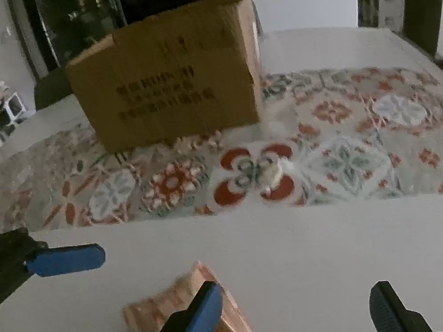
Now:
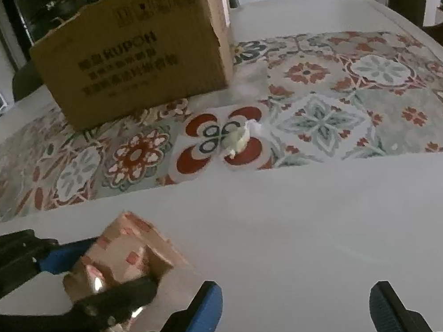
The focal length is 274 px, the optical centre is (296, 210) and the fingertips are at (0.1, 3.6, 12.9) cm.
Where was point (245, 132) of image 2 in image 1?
[278, 170]
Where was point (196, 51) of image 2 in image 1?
[231, 88]
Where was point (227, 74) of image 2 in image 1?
[259, 110]
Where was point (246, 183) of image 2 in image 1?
[281, 218]
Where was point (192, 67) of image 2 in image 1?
[226, 102]
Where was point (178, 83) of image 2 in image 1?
[211, 115]
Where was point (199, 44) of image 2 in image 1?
[234, 81]
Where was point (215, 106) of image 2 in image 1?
[248, 141]
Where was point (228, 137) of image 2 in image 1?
[263, 174]
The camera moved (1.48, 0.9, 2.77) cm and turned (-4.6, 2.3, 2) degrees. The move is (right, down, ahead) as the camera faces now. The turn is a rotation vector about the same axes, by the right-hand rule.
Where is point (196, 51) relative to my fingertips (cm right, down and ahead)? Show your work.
Same point in image 1: (231, 88)
Lens distortion: too large to triangulate
Estimated depth: about 23.2 cm
Right of the camera: about -10.2 cm
Down from the camera: about -16.3 cm
Offset = (right, down, depth) - fingertips = (-10.2, -16.3, 23.2) - (0.1, 3.6, 12.9) = (-10.3, -19.9, 10.3) cm
If I closed now, would that point be between the fingertips? no
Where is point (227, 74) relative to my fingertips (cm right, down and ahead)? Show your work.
Same point in image 1: (259, 110)
Lens distortion: too large to triangulate
Estimated depth: about 27.1 cm
Right of the camera: about -7.7 cm
Down from the camera: about -15.3 cm
Offset = (right, down, depth) - fingertips = (-7.7, -15.3, 27.1) - (0.1, 3.6, 12.9) = (-7.8, -18.9, 14.2) cm
If I closed now, would that point be between the fingertips? no
